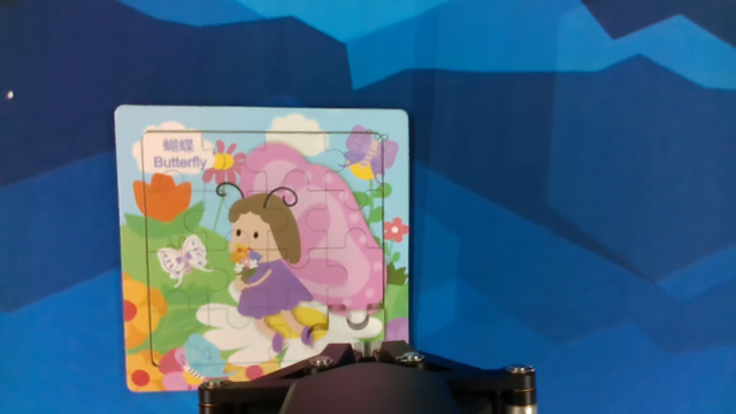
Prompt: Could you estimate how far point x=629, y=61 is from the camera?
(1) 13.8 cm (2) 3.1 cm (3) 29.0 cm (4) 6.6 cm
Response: 3

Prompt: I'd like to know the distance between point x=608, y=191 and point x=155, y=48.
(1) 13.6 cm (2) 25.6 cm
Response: 2

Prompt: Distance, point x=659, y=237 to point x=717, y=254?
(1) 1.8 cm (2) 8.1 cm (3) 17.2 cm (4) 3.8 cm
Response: 4

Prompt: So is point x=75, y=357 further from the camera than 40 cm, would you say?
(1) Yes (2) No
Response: 2

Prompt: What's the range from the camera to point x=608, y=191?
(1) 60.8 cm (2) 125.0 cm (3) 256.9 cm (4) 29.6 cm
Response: 4

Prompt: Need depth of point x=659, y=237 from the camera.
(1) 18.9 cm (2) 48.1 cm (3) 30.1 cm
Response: 3

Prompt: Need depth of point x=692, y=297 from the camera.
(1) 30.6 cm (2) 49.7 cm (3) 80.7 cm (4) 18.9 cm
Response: 1

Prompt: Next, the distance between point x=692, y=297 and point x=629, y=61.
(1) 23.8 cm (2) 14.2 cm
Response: 2

